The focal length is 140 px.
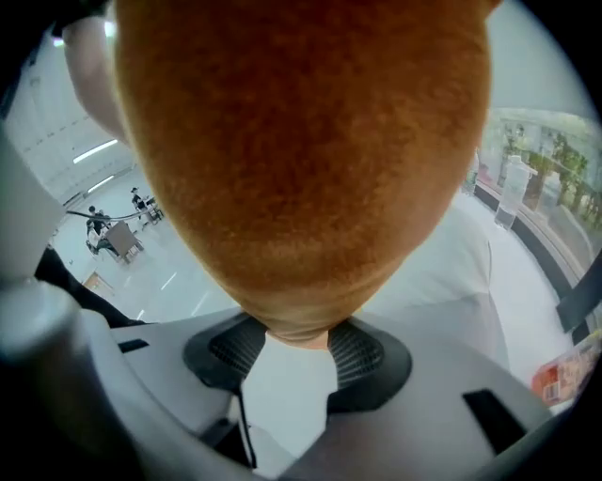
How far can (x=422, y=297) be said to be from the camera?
231mm

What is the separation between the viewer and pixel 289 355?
0.301m

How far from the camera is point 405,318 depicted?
24.1 cm

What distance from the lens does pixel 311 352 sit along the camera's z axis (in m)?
0.309

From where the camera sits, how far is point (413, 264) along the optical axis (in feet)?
0.905

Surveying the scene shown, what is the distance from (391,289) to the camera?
1.021 feet

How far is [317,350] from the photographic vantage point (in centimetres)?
31.3
